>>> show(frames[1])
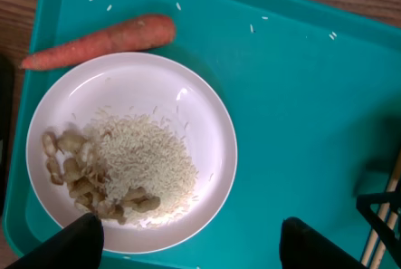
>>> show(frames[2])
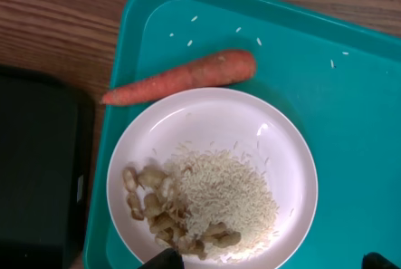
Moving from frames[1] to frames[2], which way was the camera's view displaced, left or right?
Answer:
left
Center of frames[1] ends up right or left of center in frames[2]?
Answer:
right
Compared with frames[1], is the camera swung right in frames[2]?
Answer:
no
